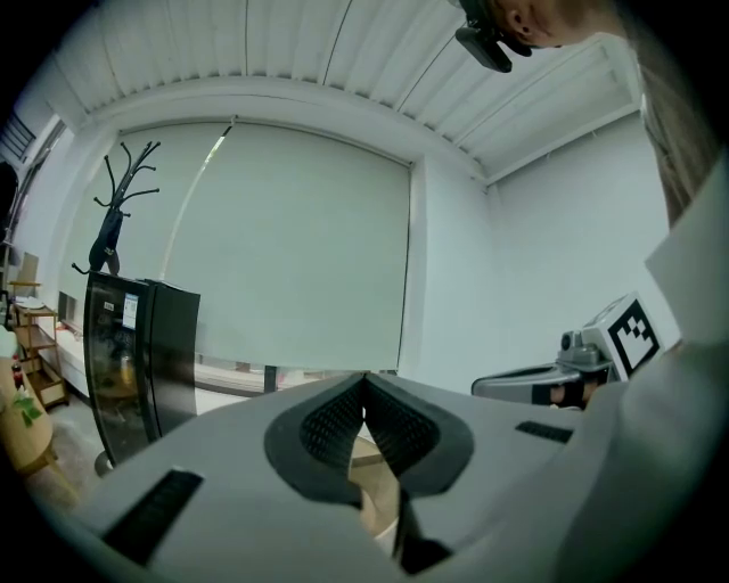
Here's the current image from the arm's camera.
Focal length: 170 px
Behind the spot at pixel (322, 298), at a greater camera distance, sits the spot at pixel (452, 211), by 26.1 cm.
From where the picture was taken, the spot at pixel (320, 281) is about 107.9 cm away.
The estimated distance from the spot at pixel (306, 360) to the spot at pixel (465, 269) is 138.0 cm.
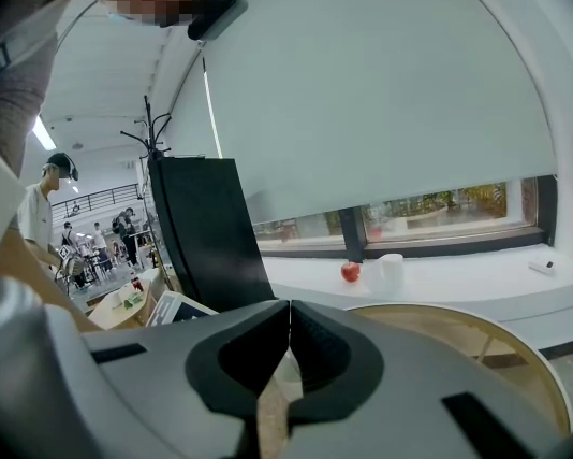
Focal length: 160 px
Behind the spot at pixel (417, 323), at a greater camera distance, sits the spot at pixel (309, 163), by 40.4 cm.
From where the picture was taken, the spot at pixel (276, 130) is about 75.6 cm away.
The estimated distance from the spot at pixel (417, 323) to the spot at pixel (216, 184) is 83.6 cm.
